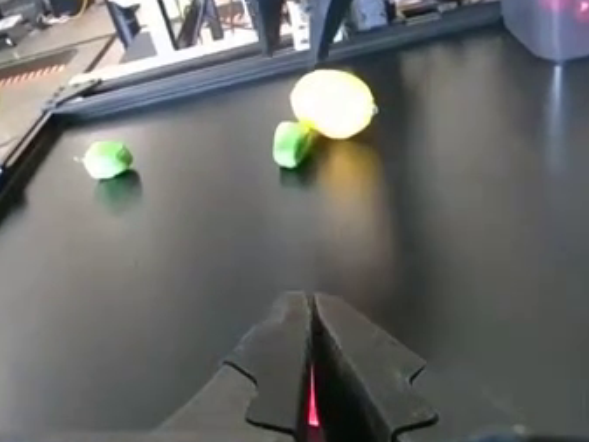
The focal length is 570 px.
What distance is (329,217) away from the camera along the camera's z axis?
14.26 inches

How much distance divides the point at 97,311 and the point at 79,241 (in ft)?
0.293

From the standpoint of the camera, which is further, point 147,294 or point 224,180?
point 224,180

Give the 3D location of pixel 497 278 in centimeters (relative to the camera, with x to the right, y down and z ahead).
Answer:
(10.0, 2.9, 28.8)

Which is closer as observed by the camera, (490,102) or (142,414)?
(142,414)

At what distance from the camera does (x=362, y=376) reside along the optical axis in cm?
7.2

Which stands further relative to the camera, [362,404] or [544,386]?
[544,386]

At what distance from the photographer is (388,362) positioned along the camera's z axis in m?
0.076

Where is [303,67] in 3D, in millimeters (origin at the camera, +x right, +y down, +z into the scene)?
(8, -159, 589)

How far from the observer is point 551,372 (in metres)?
0.237

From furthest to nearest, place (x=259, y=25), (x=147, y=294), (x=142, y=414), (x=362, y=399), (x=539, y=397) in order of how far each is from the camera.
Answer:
(x=259, y=25), (x=147, y=294), (x=142, y=414), (x=539, y=397), (x=362, y=399)

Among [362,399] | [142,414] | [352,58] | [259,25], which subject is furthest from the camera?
[352,58]

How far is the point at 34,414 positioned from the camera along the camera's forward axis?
280 mm

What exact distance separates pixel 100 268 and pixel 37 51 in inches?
175.06

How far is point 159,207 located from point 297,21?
32.6cm

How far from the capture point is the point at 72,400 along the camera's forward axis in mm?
282

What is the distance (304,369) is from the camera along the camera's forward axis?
0.240ft

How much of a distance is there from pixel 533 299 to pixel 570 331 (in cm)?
2.4

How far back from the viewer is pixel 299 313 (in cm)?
9.3

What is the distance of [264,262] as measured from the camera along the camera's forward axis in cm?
33.9

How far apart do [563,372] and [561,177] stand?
0.146 m

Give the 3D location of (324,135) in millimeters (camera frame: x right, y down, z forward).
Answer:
(22, -66, 443)

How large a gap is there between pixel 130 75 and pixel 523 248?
0.496 m
